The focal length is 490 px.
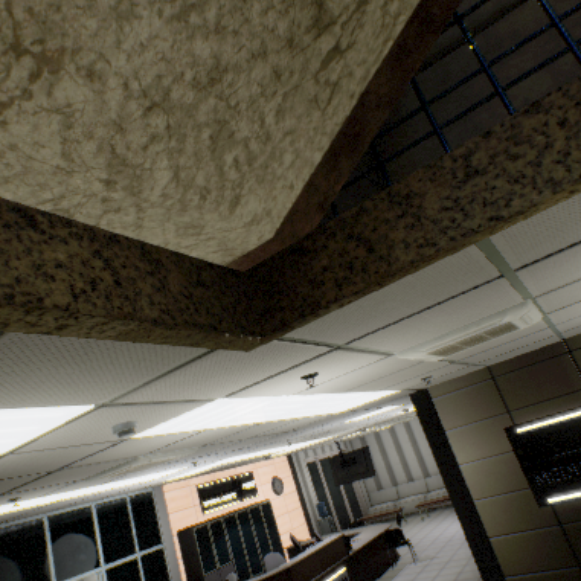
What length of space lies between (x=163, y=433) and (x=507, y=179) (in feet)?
11.3

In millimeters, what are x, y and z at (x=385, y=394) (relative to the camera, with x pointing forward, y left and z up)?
(6614, -1237, -1410)

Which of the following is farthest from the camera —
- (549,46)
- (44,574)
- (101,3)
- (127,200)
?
(44,574)

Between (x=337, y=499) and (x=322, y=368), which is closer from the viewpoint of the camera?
(x=322, y=368)

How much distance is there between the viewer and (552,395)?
679 cm

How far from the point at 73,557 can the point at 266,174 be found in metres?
9.97

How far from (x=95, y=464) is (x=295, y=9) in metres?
4.51

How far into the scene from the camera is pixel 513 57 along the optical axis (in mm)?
2005

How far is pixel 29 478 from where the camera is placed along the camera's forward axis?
13.6ft

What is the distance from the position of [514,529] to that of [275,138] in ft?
23.2

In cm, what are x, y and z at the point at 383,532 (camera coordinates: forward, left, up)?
(1152, -215, -576)

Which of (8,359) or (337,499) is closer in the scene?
(8,359)

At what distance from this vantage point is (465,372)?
7197mm

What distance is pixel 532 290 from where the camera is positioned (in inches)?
126

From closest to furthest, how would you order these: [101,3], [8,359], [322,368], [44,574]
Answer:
[101,3] → [8,359] → [322,368] → [44,574]

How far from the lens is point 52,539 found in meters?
8.70

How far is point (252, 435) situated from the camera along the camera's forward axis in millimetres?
6508

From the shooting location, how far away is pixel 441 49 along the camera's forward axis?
218 cm

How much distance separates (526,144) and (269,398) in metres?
2.95

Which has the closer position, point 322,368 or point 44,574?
point 322,368

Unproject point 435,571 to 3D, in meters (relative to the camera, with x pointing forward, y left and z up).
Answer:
(10.27, -2.99, -5.91)

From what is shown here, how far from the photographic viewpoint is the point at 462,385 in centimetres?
738

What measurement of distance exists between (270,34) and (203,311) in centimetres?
88
